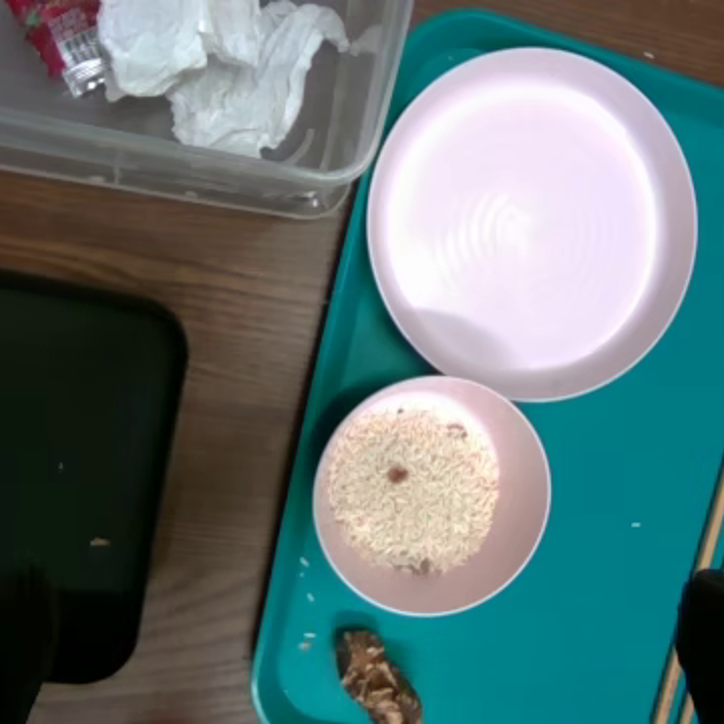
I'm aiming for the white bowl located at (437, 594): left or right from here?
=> right
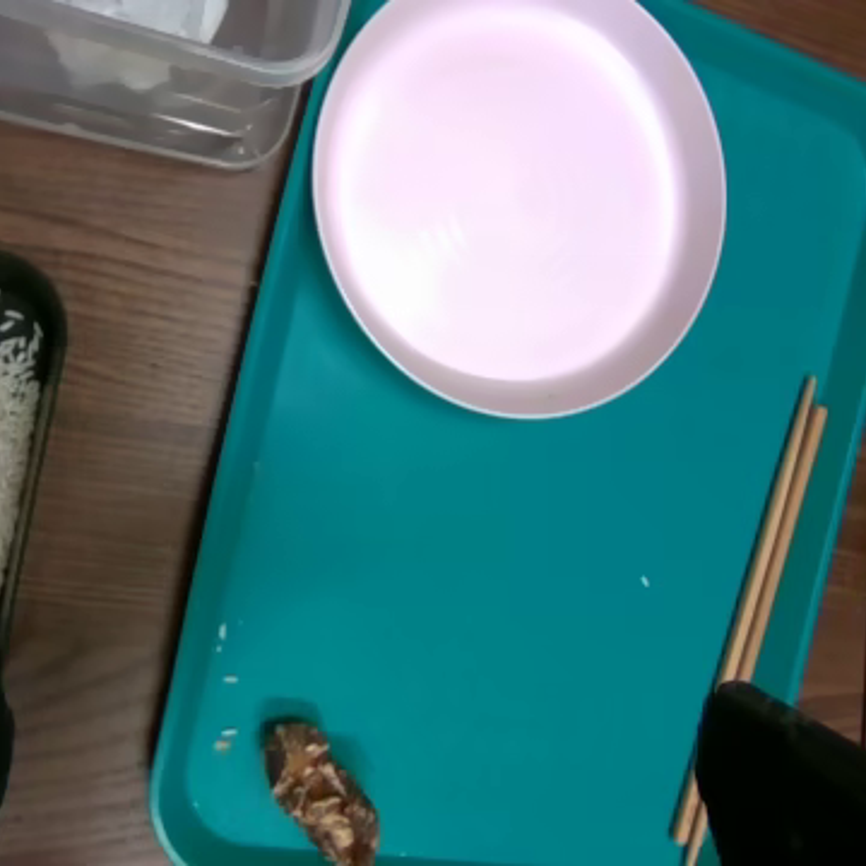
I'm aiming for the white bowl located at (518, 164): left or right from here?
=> right
